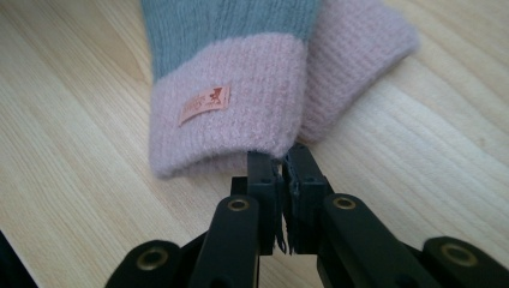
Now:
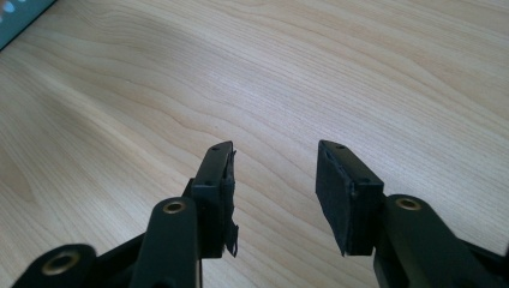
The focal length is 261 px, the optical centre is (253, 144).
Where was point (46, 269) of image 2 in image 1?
on the gripper
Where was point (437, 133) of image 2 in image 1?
out of view
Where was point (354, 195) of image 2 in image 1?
on the gripper
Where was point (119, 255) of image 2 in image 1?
on the gripper
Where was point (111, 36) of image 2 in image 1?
out of view
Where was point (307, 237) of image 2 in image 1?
[501, 181]
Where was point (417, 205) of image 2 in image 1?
on the gripper
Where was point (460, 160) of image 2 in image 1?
out of view
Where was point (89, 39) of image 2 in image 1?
out of view
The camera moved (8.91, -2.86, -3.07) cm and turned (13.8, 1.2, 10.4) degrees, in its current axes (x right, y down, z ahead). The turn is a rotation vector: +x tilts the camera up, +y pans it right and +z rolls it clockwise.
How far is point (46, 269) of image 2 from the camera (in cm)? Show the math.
In image 1: it moves with the camera, so can't triangulate
Estimated depth ~ 5.3 cm
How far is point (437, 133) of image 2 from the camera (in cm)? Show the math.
In image 1: out of view, so can't triangulate
Estimated depth ~ 16.4 cm
